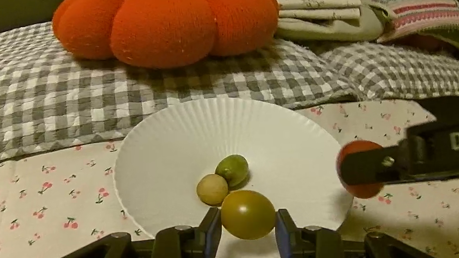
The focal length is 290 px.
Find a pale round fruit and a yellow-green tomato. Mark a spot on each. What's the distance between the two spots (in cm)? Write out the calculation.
Pale round fruit: at (212, 188), depth ≈ 24.1 cm
Yellow-green tomato: at (247, 214), depth ≈ 14.4 cm
Gap across the image ≈ 3.0 cm
Depth gap = 24.1 − 14.4 = 9.7 cm
Total distance = √(gap across the image² + depth gap²) = √(3.0² + 9.7²) = 10.2 cm
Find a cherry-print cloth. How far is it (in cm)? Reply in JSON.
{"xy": [9, 218], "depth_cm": 20.6}
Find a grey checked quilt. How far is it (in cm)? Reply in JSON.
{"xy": [33, 99], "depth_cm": 27.9}
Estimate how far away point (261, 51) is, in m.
0.436
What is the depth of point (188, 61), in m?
0.334
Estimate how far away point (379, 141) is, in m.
0.362
